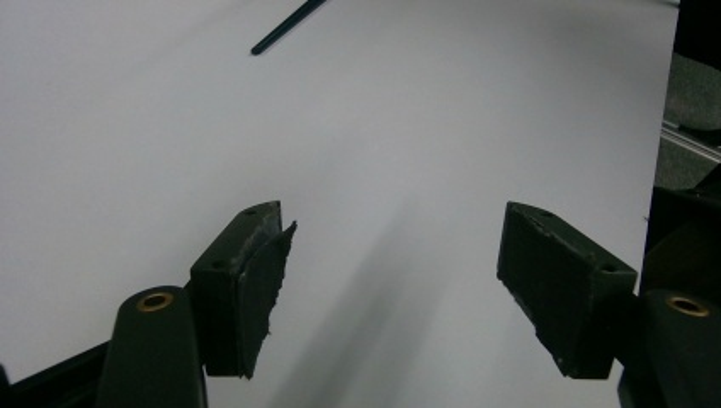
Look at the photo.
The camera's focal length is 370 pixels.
Is the spot at pixel (541, 328) or is the spot at pixel (24, 179) the farther one from the camera?
=> the spot at pixel (24, 179)
Distance of the spot at pixel (135, 46) from the lens?
=> 23.8 cm
the spot at pixel (381, 284) vs the spot at pixel (524, 119), which is further away
=> the spot at pixel (524, 119)
What distance separates the spot at pixel (381, 284) from the spot at pixel (524, 119)?
=> 15.1 cm
depth of the spot at pixel (640, 133)
=> 24.9 cm
Length of the straight line joining the spot at pixel (24, 179) and the spot at pixel (135, 46)?
=> 10.7 cm
Can you measure the spot at pixel (84, 206) to the spot at pixel (541, 328)?
=> 20.4 cm
